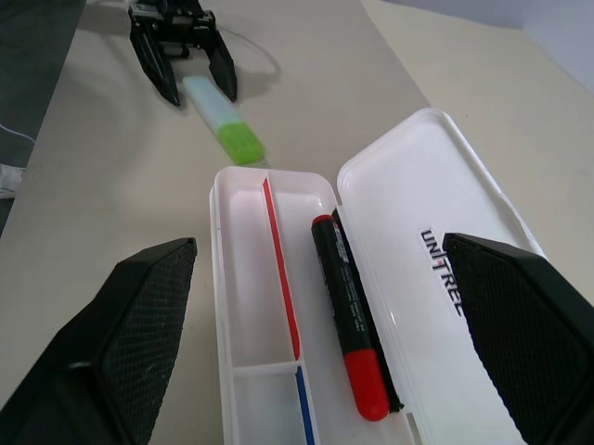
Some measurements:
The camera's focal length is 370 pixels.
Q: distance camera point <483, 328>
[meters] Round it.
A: ~0.08 metres
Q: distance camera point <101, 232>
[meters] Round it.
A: ~0.23 metres
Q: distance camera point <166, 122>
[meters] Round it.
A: ~0.31 metres
